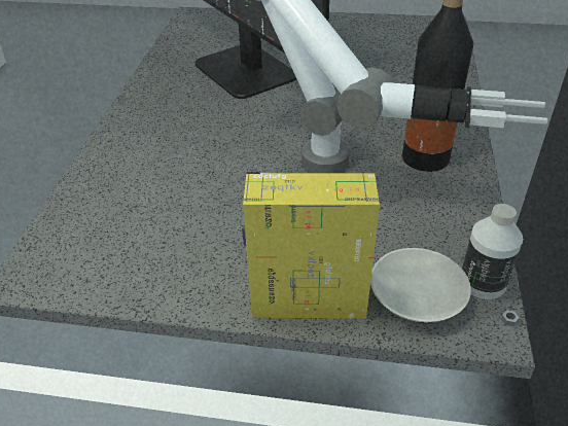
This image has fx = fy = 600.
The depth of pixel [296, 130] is 121.1 centimetres.
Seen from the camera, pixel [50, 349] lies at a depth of 187.9 centimetres.
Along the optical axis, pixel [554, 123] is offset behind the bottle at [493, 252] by 93.4 centimetres.
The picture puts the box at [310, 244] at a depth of 75.2 centimetres.
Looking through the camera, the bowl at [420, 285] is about 88.7 centimetres away.
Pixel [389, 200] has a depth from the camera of 104.1 centimetres.
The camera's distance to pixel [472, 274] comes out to 85.6 centimetres.
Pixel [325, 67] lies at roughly 91.4 centimetres from the camera.
